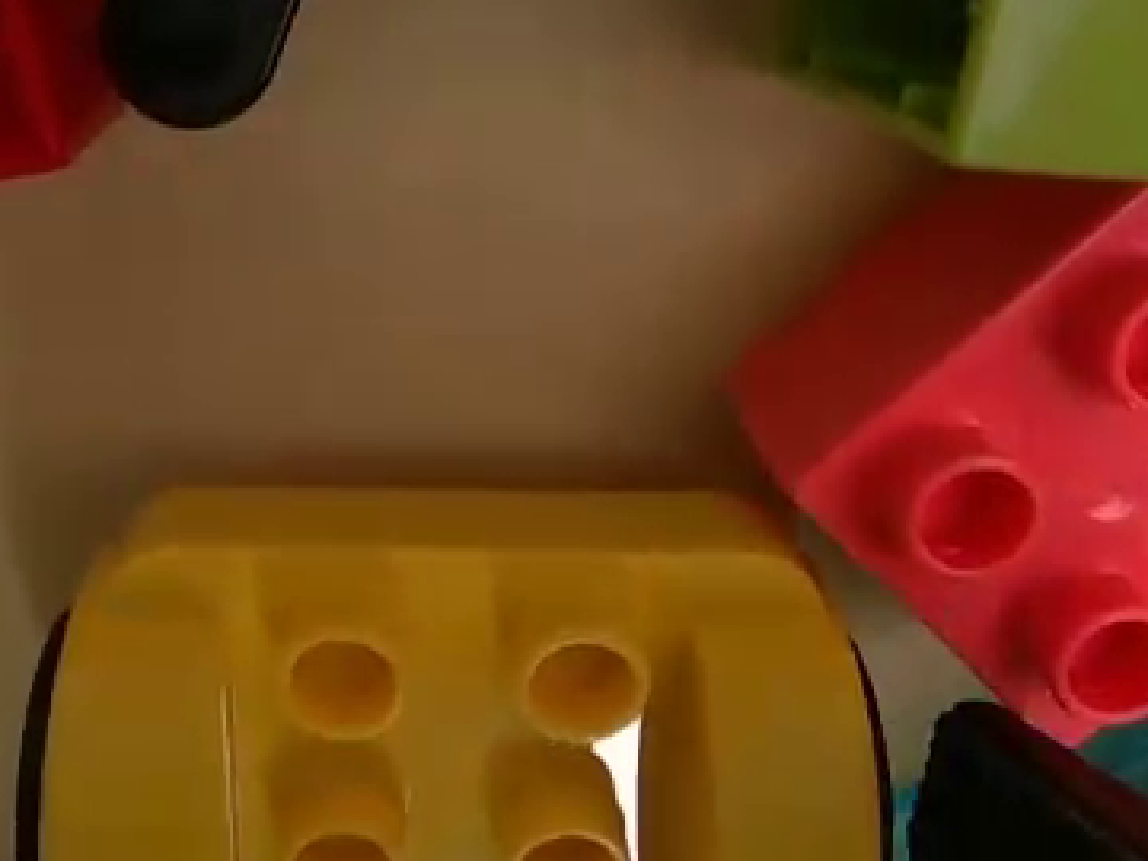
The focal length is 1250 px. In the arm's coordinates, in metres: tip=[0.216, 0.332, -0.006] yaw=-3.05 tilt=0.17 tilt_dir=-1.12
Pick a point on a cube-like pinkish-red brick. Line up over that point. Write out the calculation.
Cube-like pinkish-red brick: at (1114, 457)
Where the gripper would land: (416, 779)
Offset right in the picture ≈ 0.048 m
Offset up in the picture ≈ 0.028 m
Picture right, in the arm's axes = (cos(yaw), sin(yaw)) = (cos(-3.05), sin(-3.05)) = (-0.996, -0.091)
Picture up, in the arm's axes = (-sin(yaw), cos(yaw)) = (0.091, -0.996)
Move = offset right * picture right + offset up * picture up = 0.048 * (-0.996, -0.091) + 0.028 * (0.091, -0.996) = (-0.045, -0.032) m
New position = tip + move = (0.216, 0.332) + (-0.045, -0.032) = (0.171, 0.300) m
Distance to move = sqrt((-0.045)^2 + (-0.032)^2) = 0.055 m
Lined up before the move (within 0.02 m)? 0.055 >= 0.02, so no
